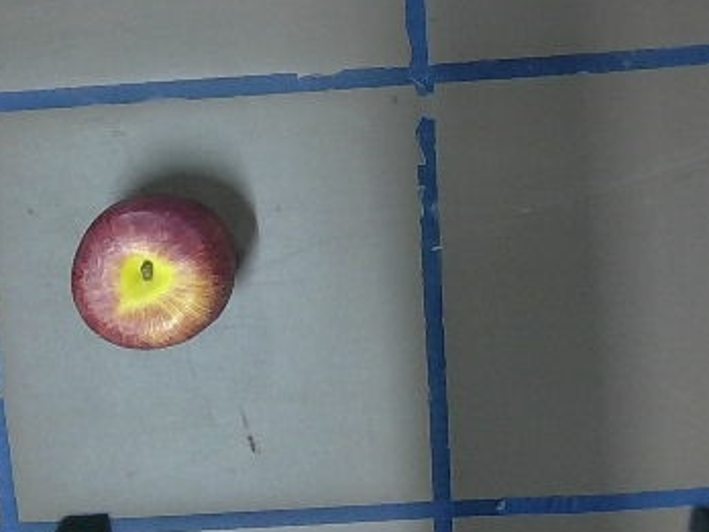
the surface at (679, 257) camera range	19.6 inches.
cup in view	False.
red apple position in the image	(155, 274)
